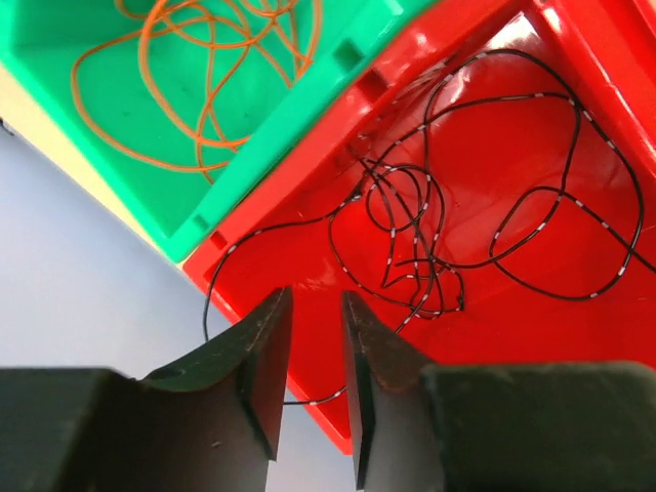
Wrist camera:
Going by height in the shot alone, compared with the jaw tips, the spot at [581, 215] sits higher.
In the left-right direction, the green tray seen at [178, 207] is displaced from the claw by 63 millimeters to the left.
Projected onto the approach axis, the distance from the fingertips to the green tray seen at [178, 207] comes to 48 millimeters.
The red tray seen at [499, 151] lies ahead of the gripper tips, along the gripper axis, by 58 millimeters.
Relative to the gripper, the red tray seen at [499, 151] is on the right.
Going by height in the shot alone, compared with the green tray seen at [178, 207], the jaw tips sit lower.
